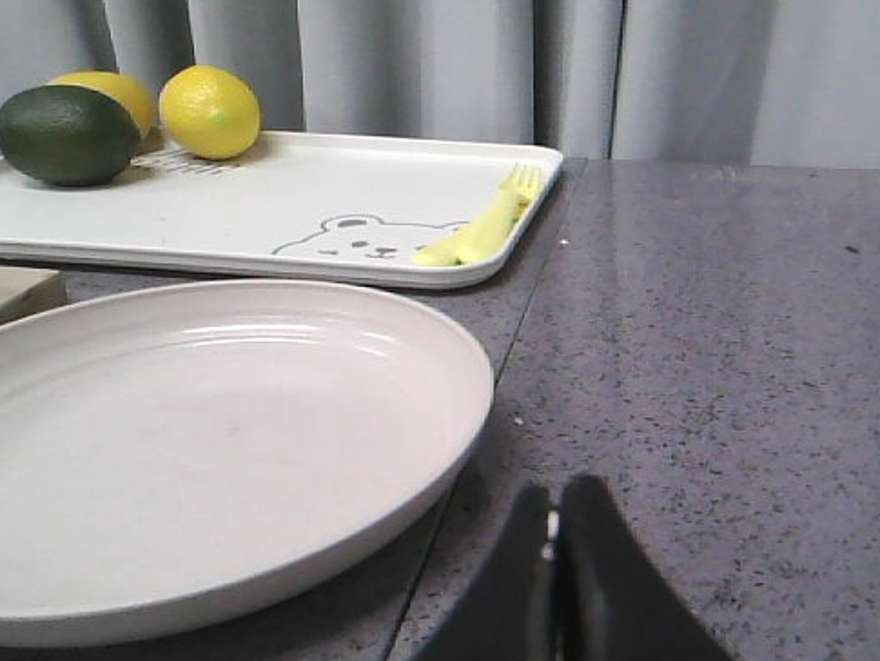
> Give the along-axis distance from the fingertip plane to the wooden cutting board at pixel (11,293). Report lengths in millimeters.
around 270 millimeters
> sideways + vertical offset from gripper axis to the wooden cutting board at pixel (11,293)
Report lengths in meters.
0.241 meters left / 0.063 meters down
